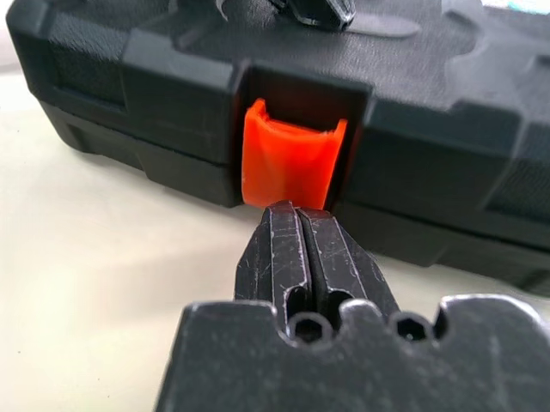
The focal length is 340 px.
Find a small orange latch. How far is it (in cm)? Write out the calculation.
Pixel: (289, 159)
Opposite edges: (243, 148), (332, 171)
Size in pixels = √((332 − 243)² + (171 − 148)²) = 92 px
Physical size ≈ 2.6 cm
Depth = focal length × physical size / size in pixels = 340 × 2.6 / 92 = 9.6 cm
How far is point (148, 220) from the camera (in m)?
0.130
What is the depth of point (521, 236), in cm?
9.7
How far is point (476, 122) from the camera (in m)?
0.085
